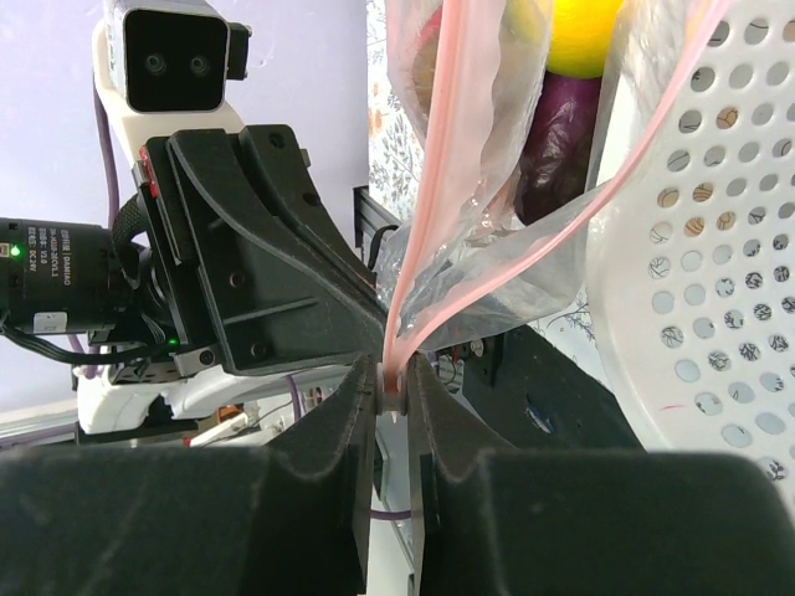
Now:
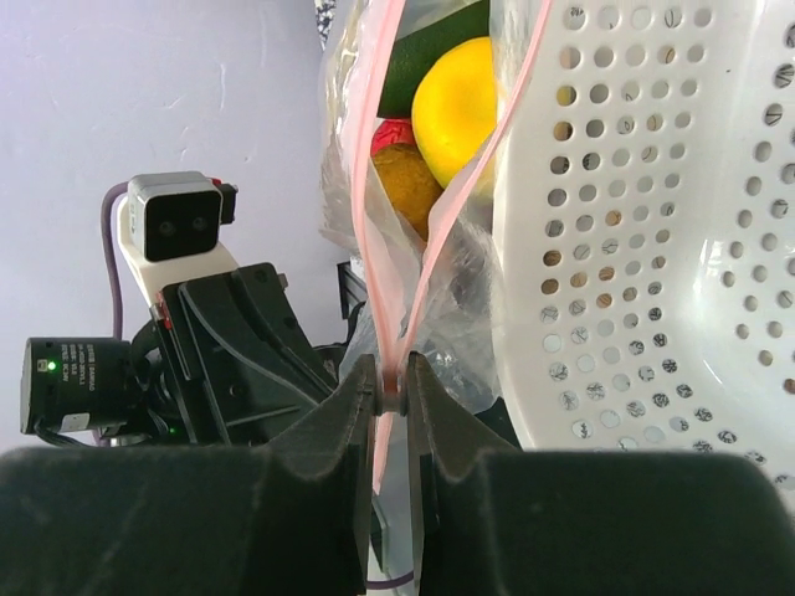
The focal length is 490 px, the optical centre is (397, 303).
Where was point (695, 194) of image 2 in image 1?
out of view
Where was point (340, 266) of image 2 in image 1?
[357, 190]
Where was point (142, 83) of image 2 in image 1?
out of view
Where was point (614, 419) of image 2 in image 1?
[724, 361]
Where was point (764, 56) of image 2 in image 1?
out of view
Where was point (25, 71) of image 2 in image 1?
out of view
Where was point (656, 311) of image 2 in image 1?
[783, 238]
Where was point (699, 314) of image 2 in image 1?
out of view
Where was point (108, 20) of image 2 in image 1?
out of view
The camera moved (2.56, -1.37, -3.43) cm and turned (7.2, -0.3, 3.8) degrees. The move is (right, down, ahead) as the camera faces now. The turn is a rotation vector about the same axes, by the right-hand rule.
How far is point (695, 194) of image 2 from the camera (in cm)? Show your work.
In image 1: out of view, so can't triangulate
Estimated depth ≈ 18.9 cm
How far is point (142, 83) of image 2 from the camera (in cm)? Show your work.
In image 1: out of view, so can't triangulate
Estimated depth ≈ 60.4 cm
